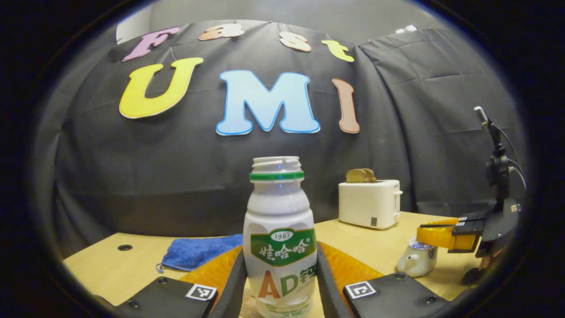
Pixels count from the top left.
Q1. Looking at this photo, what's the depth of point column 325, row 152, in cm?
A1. 64.8

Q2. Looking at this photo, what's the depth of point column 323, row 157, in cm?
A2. 64.0

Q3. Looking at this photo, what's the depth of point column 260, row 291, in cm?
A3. 9.1

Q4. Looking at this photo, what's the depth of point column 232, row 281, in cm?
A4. 7.1

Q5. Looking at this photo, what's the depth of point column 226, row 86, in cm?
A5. 55.9

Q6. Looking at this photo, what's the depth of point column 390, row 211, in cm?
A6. 42.2

